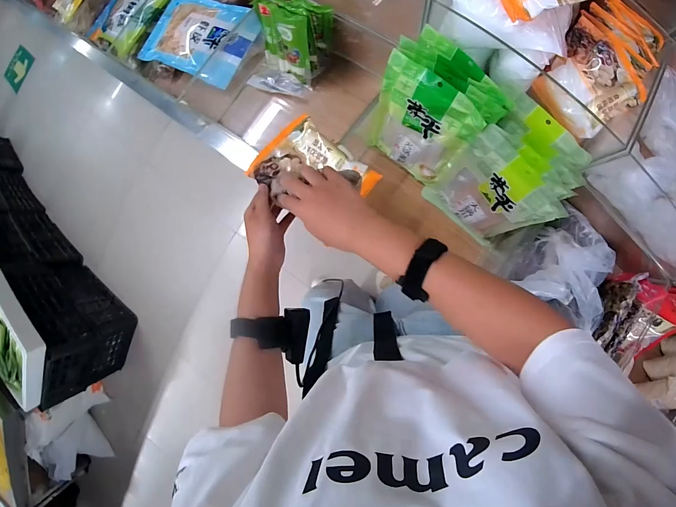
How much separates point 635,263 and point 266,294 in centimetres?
68.3

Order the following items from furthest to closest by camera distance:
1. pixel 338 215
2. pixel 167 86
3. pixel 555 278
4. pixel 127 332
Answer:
pixel 127 332 → pixel 167 86 → pixel 555 278 → pixel 338 215

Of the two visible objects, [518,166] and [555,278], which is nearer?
[518,166]

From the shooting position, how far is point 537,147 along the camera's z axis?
414 millimetres

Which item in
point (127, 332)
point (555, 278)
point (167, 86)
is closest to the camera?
point (555, 278)

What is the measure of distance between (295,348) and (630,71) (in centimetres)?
58.6

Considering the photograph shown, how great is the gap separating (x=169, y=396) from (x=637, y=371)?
5.957ft

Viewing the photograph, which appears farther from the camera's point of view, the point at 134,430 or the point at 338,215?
the point at 134,430

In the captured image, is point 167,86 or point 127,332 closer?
point 167,86

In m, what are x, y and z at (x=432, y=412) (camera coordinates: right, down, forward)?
(0.068, 0.119, 0.240)

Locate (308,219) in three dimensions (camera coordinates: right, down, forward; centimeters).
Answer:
(-3.4, -3.8, 40.4)

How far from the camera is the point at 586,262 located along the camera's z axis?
46.3cm

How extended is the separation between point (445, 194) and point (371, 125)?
0.18 meters

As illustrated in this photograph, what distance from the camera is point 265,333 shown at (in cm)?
38.7

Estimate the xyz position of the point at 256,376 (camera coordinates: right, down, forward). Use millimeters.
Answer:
(-93, 133, 368)

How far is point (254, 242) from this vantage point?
42.2 cm

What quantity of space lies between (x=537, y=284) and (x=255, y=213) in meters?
0.42

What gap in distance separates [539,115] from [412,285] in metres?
0.28

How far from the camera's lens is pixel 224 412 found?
1.170ft

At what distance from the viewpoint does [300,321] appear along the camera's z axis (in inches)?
17.32

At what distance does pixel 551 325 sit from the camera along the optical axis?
10.97 inches

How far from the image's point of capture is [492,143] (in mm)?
403

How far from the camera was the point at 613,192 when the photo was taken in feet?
1.34
